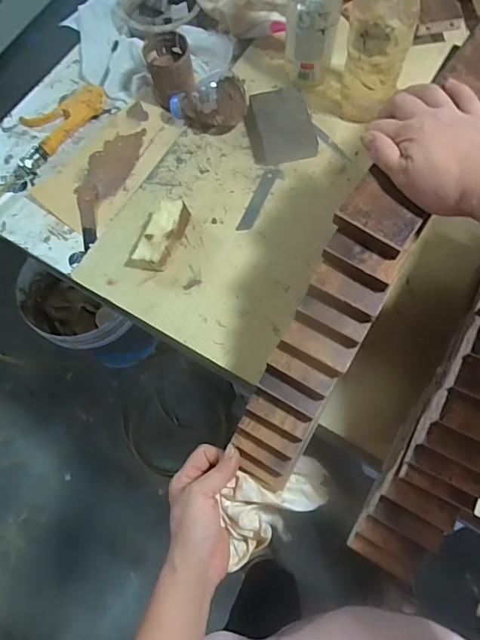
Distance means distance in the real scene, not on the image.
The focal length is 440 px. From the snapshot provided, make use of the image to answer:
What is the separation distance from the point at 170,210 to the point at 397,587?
42.01 inches

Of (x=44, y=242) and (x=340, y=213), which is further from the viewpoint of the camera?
(x=44, y=242)

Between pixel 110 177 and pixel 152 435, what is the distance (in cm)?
92.0

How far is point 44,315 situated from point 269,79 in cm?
86.6

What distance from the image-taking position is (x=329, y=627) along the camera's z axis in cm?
37.6

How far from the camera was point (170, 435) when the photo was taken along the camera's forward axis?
52.92 inches

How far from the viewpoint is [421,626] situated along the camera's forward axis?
38.3 cm

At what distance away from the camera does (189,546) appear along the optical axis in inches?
15.23

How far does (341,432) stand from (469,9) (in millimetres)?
642

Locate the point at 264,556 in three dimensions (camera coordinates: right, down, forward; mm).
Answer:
(65, 628, 1180)

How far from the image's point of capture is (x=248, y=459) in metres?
0.437

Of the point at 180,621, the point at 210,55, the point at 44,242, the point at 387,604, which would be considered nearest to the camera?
the point at 180,621

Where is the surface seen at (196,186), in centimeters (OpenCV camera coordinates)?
(-5.6, -17.3, 57.6)

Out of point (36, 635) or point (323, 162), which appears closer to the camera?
point (323, 162)

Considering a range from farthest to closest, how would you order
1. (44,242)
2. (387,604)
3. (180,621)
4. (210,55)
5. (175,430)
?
(175,430) > (387,604) > (210,55) > (44,242) > (180,621)

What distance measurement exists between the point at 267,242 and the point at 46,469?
1.120m

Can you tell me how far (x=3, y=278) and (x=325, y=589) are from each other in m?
1.338

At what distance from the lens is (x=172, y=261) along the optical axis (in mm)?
537

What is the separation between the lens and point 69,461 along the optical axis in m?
1.321

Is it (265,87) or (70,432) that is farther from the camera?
(70,432)

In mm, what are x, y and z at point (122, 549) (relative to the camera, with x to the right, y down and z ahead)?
(-326, 638, 1235)

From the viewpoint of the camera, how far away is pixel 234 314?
1.684ft

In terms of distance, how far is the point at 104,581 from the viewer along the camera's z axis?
1205mm
